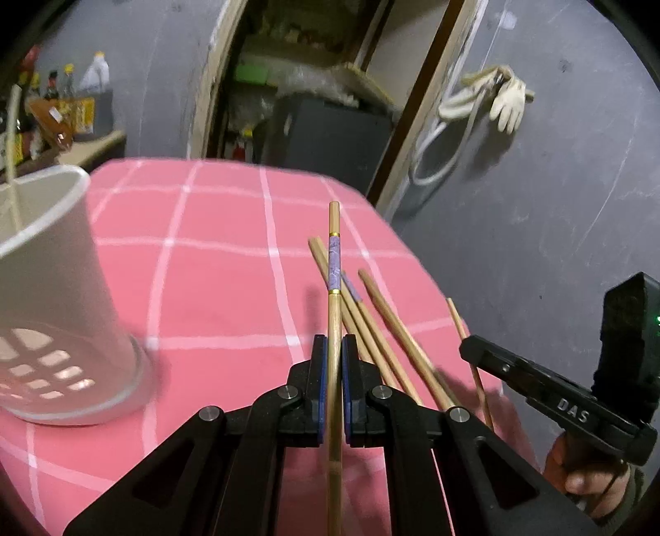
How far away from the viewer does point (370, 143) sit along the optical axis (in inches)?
43.74

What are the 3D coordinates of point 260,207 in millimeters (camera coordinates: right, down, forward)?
(-87, -86, 293)

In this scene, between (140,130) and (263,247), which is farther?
(140,130)

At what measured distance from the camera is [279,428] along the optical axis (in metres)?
0.065

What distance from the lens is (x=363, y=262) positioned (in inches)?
11.10

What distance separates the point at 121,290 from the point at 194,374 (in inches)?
3.72

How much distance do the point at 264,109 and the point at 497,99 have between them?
1.579 meters

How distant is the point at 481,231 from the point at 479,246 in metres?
0.050

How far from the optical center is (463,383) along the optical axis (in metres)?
0.198

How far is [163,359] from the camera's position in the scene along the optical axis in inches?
5.38

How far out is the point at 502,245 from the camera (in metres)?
0.621

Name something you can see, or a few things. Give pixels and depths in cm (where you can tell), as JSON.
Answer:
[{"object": "purple band", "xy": [333, 264]}, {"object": "dark cabinet", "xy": [330, 136], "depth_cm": 101.8}, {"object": "white perforated utensil cup", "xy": [53, 297]}, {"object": "grey wall", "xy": [550, 151]}, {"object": "pink checked tablecloth", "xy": [214, 264], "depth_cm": 20.8}]

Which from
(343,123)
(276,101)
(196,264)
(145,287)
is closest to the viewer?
(145,287)

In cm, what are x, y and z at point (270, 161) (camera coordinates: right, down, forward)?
(-33.5, -64.4, 126.2)

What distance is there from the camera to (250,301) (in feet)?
0.647

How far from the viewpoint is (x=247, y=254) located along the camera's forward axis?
23.4 centimetres

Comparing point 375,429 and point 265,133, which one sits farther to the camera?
point 265,133

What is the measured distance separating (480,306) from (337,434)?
0.760 metres
